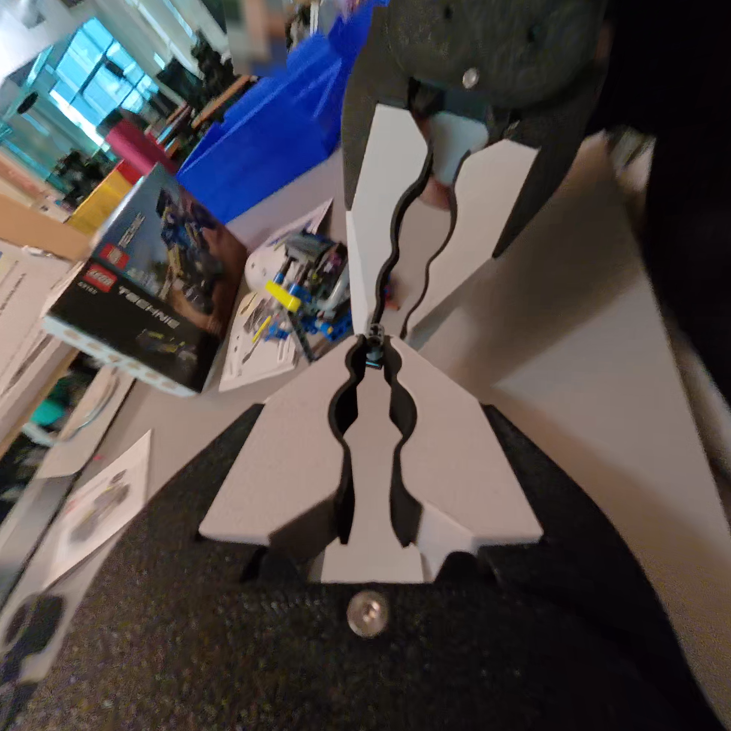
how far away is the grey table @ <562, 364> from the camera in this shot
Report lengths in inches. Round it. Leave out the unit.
7
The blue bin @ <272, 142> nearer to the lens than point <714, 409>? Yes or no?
No.
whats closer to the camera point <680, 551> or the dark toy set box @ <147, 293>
point <680, 551>
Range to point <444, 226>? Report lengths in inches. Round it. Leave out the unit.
11
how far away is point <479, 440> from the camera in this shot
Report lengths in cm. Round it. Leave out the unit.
8
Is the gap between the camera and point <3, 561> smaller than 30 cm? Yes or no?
No.
